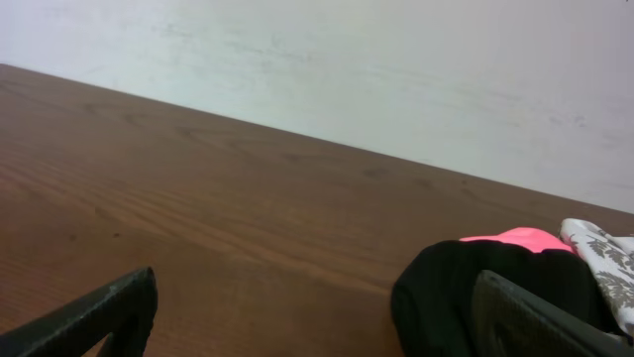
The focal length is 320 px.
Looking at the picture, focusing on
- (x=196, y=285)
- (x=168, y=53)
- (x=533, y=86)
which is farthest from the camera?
(x=168, y=53)

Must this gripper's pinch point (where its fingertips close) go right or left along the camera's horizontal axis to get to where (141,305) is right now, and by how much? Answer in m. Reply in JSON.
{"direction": "left", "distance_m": 0.047}

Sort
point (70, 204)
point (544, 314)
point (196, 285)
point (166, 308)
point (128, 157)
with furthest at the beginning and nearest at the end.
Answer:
point (128, 157)
point (70, 204)
point (196, 285)
point (166, 308)
point (544, 314)

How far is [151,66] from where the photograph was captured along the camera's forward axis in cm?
63.9

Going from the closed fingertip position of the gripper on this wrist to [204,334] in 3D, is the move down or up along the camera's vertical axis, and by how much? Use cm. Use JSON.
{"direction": "down", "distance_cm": 9.1}

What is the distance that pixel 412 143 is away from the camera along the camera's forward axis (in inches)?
23.72

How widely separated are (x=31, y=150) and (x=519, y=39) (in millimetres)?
730

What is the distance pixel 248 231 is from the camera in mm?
368

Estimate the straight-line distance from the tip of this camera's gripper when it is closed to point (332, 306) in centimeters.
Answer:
22.1

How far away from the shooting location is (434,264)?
1.003 feet

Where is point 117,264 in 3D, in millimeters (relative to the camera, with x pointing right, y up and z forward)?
(-184, -82, 299)

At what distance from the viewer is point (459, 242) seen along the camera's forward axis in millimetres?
330

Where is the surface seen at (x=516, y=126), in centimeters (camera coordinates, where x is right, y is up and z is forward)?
(35.0, 8.7, 55.2)

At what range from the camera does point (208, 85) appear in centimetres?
63.3

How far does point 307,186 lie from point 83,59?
22.45 inches

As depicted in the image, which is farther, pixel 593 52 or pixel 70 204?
pixel 593 52

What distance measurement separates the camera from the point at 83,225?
1.096 feet

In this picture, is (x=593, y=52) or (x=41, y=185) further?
(x=593, y=52)

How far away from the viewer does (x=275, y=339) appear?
0.26 meters

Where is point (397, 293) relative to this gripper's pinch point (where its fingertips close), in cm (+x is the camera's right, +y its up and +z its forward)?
(7.6, -7.1, 19.7)

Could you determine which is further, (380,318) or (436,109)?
(436,109)

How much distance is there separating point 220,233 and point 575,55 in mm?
578

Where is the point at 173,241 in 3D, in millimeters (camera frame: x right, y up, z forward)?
(-147, -68, 336)

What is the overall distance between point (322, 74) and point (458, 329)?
18.02 inches

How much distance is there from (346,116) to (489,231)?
308 millimetres

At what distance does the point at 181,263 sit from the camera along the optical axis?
313 mm

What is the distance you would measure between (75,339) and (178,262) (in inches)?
10.53
